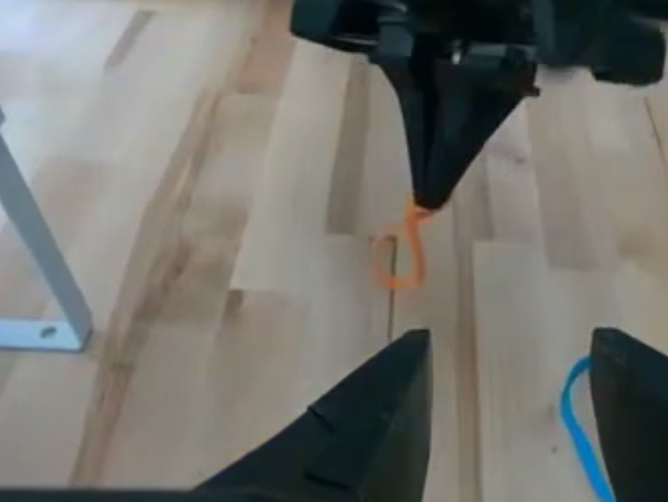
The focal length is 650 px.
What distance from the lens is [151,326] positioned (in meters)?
0.348

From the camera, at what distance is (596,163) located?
414 mm

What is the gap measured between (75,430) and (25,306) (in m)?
0.082

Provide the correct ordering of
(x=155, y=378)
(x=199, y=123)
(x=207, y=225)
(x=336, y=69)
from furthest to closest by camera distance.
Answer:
(x=336, y=69)
(x=199, y=123)
(x=207, y=225)
(x=155, y=378)

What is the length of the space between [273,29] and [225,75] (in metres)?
0.071

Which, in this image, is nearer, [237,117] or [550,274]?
[550,274]

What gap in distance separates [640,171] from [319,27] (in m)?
0.231

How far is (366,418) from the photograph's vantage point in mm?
73

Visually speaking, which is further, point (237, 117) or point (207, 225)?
point (237, 117)

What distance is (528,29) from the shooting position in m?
0.285

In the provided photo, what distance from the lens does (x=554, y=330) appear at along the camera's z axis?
331 mm

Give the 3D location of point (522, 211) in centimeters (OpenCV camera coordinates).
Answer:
(11.6, -2.4, 38.8)

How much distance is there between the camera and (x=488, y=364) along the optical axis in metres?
0.320

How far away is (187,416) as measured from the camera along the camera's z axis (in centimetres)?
31.4

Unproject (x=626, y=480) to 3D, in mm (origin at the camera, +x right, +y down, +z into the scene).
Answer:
(40, 32, 84)

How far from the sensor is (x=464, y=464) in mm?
288

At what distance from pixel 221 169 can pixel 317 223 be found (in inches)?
3.02
